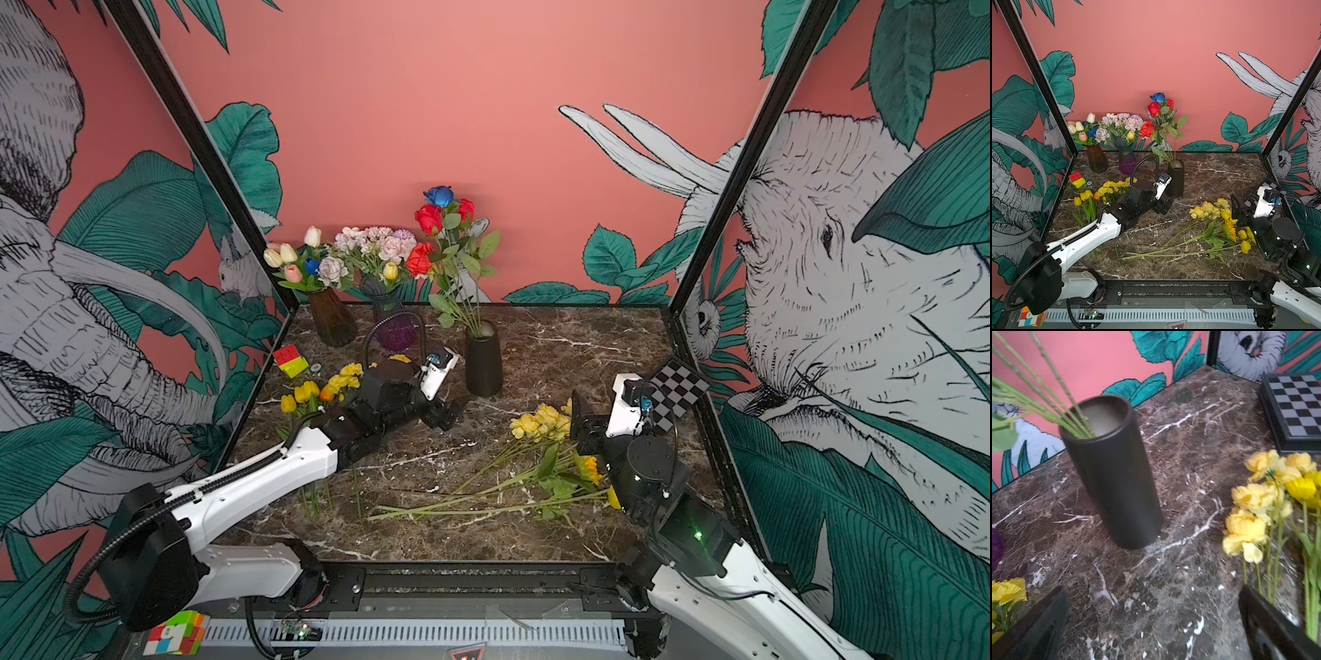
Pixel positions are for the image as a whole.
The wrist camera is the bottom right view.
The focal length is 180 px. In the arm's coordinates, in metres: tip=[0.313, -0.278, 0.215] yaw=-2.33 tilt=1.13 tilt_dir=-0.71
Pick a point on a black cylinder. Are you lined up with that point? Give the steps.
Black cylinder: at (1115, 479)
Spot straight below the gripper: (1167, 625)
Gap right in the image ~ -0.040 m
Gap up in the image ~ 0.104 m
Image right, in the arm's axes = (cos(yaw), sin(yaw)) = (cos(-2.33), sin(-2.33)) = (-0.688, -0.725)
Image up, in the arm's axes = (-sin(yaw), cos(yaw)) = (0.725, -0.688)
Move = gap right * image right + gap up * image up = -0.040 * (-0.688, -0.725) + 0.104 * (0.725, -0.688) = (0.103, -0.043) m
Goal = tip + move = (0.313, -0.278) + (0.103, -0.043) = (0.416, -0.321) m
Length of the move = sqrt(0.103**2 + (-0.043)**2) = 0.112 m
Lined up (within 0.02 m)? 0.112 >= 0.02, so no
